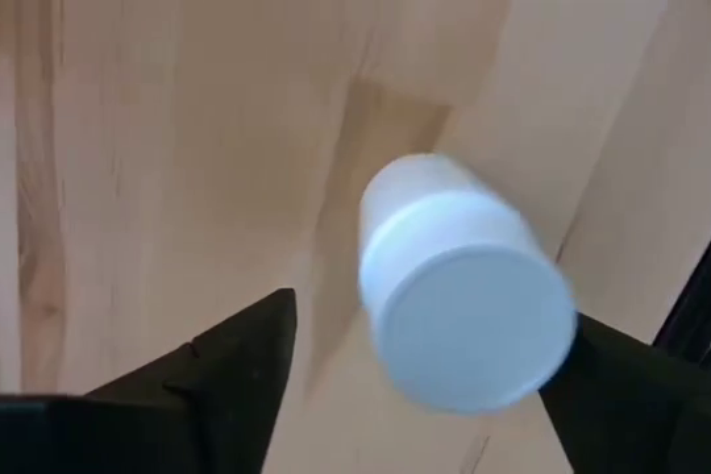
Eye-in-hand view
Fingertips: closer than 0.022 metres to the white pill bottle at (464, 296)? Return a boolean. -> false
